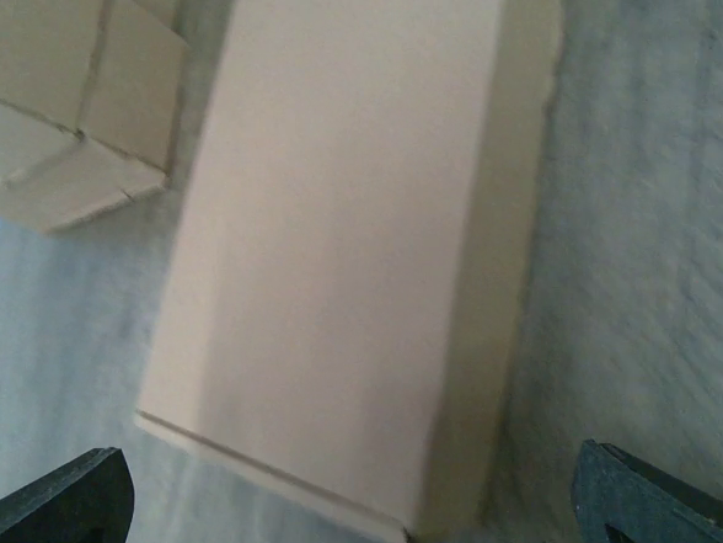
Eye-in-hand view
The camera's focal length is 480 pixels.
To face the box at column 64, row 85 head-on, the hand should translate 141 millimeters to the left and 68 millimeters up.
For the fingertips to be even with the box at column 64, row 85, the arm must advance 185 millimeters.
